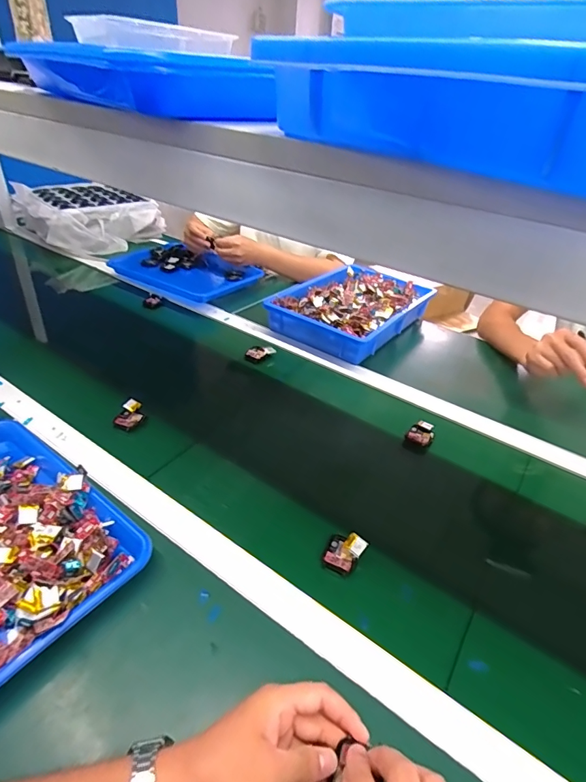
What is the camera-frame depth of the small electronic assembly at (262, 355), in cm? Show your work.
Edges: (244, 353), (275, 353)
Physical size across the view: about 6.0 cm
Size in pixels = 275 - 244 = 31 px
Focal length: about 440 px
Distance = focal length * physical size / size in pixels = 440 * 6.0 / 31 = 85.2 cm
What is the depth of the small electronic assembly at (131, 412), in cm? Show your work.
Edges: (139, 402), (122, 430)
Physical size across the view: about 5.1 cm
Size in pixels = sqrt((139 - 122)^2 + (430 - 402)^2) = 33 px
Distance = focal length * physical size / size in pixels = 440 * 5.1 / 33 = 68.0 cm
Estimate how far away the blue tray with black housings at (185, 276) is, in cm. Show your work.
Edges: (107, 262), (264, 274)
Physical size across the view: about 40.4 cm
Size in pixels = sqrt((264 - 107)^2 + (274 - 262)^2) = 157 px
Distance = focal length * physical size / size in pixels = 440 * 40.4 / 157 = 113.2 cm
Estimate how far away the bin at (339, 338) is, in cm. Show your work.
Edges: (263, 306), (434, 291)
Physical size across the view: about 38.1 cm
Size in pixels = sqrt((434 - 263)^2 + (306 - 291)^2) = 172 px
Distance = focal length * physical size / size in pixels = 440 * 38.1 / 172 = 97.5 cm
